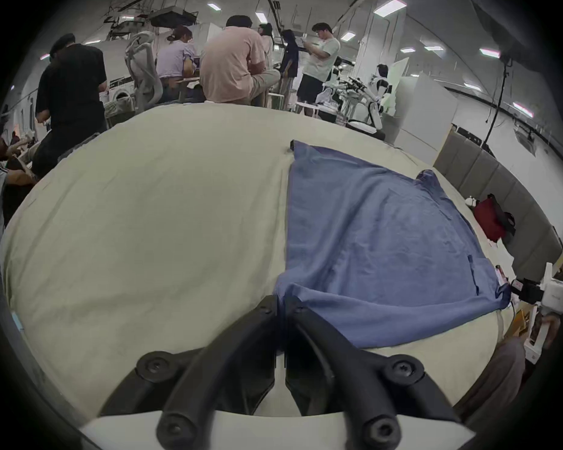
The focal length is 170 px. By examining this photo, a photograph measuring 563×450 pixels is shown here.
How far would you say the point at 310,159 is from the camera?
337mm

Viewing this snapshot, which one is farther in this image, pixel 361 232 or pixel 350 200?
pixel 350 200

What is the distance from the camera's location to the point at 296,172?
0.30m

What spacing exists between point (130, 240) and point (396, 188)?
502mm

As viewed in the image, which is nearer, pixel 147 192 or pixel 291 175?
pixel 147 192

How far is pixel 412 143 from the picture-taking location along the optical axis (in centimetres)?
235.0

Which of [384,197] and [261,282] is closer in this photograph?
[261,282]

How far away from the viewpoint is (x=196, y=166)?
10.56 inches

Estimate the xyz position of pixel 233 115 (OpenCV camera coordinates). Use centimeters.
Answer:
(-18.9, -43.5, 57.7)

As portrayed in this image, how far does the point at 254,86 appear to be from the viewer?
3.310 feet

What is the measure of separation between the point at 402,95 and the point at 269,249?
390.7 cm

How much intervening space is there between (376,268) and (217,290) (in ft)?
0.59

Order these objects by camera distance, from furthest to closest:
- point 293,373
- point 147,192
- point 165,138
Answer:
point 165,138 > point 147,192 > point 293,373

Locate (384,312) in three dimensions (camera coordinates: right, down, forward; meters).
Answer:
(0.101, 0.086, 0.136)

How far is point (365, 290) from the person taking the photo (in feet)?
0.54

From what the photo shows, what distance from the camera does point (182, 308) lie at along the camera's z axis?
0.12 m

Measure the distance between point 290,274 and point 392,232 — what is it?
19.0 cm

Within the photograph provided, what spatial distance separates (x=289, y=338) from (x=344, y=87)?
3857 millimetres

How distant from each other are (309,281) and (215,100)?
133.2 centimetres

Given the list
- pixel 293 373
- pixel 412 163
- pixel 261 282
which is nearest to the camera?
pixel 293 373

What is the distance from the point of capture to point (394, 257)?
0.20 m

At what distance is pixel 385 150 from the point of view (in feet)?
2.24

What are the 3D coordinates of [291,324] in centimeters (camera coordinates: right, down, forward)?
(0.5, 5.3, 8.2)
